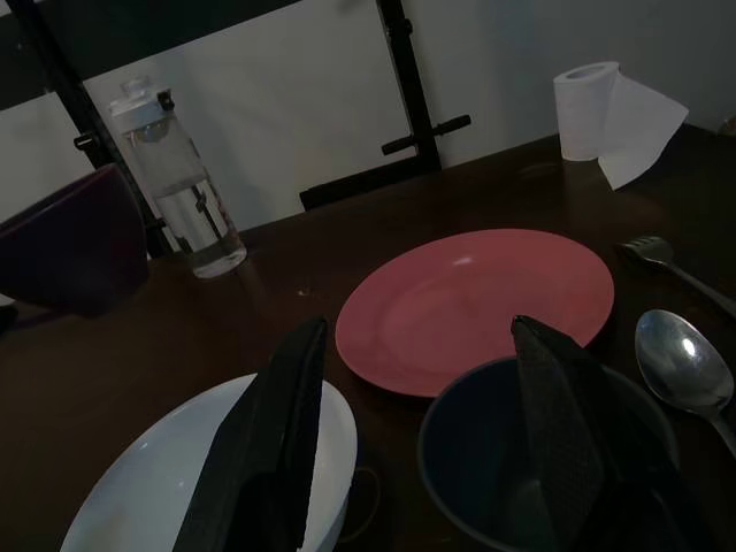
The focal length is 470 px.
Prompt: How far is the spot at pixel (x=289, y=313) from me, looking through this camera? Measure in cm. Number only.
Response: 43.6

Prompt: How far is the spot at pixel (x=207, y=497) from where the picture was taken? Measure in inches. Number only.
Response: 2.6

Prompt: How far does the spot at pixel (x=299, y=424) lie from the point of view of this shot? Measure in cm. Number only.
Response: 7.4

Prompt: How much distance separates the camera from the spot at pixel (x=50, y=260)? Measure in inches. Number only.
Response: 8.9

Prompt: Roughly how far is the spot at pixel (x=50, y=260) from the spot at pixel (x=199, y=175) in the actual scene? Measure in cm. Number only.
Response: 34.8

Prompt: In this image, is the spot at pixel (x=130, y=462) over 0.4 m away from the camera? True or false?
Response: False.

